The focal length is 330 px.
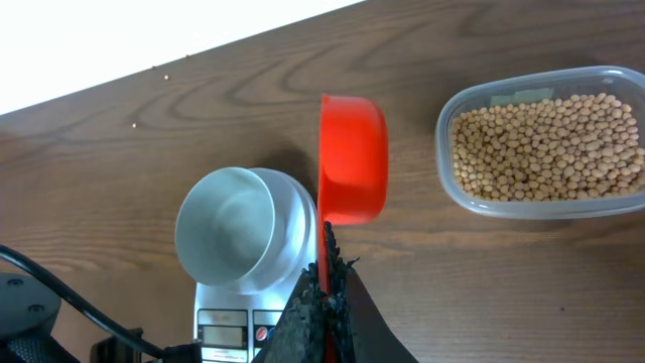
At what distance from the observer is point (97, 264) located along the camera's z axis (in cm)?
48.8

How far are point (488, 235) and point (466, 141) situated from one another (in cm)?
9.6

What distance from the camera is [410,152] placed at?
1.205 feet

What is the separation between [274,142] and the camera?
43.9 centimetres

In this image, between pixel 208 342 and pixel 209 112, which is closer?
pixel 208 342

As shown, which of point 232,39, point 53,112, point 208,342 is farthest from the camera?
point 53,112

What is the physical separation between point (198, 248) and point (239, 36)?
34.7cm

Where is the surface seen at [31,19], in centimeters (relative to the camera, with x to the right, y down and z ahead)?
(-43.3, -24.1, 48.9)

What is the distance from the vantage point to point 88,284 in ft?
1.582

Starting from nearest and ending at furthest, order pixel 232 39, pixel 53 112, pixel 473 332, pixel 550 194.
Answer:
pixel 550 194
pixel 473 332
pixel 232 39
pixel 53 112

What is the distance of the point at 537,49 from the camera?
35.2cm

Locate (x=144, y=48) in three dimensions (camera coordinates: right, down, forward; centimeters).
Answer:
(-29.3, -22.0, 54.5)

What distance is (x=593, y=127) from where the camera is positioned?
264mm

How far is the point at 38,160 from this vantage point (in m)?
0.628

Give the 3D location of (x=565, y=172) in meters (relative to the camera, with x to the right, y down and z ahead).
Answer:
(0.197, -0.005, 0.259)

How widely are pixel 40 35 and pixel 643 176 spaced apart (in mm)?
776

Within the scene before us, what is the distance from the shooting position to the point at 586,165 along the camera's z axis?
0.256 m

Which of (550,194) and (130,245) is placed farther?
(130,245)

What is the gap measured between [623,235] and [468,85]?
0.202 meters

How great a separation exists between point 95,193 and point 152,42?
266mm

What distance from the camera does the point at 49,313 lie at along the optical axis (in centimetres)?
18.0

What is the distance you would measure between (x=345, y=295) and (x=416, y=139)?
1.056 feet

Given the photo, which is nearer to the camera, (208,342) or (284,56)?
(208,342)
